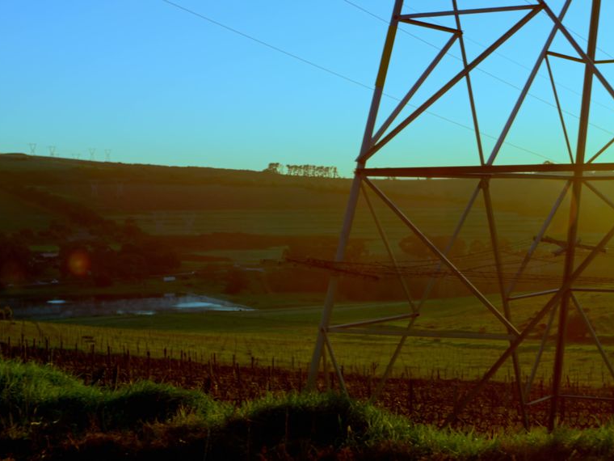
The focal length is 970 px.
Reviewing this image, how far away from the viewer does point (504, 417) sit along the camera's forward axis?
20.3 meters

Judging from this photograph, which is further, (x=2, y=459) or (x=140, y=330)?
(x=140, y=330)

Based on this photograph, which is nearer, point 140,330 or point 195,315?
point 140,330

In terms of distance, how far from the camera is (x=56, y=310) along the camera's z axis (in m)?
79.7

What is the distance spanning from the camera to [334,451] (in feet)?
36.5

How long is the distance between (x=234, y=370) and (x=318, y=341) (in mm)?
16334

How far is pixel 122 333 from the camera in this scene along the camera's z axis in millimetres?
54333

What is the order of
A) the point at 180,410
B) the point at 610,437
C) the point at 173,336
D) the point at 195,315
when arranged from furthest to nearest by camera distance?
the point at 195,315 > the point at 173,336 > the point at 180,410 > the point at 610,437

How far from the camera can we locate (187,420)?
1289 cm

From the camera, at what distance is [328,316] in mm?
16371

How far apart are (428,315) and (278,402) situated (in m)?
61.2

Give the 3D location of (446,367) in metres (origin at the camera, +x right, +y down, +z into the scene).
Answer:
(5.91, 5.81, 41.07)

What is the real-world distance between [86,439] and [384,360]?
3336cm

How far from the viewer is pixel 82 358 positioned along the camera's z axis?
106 feet

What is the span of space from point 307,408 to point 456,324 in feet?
172

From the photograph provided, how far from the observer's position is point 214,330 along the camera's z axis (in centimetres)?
6701

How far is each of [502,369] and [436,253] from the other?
2809 centimetres

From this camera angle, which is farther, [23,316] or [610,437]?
[23,316]

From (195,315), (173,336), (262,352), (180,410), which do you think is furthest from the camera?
(195,315)

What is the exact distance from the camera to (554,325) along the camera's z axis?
60.7 meters

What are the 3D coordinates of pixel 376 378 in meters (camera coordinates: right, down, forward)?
(2.35, 4.98, 32.57)

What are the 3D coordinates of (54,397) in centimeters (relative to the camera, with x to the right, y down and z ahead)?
(-385, 255, 1495)

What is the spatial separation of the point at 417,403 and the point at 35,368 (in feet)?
30.6
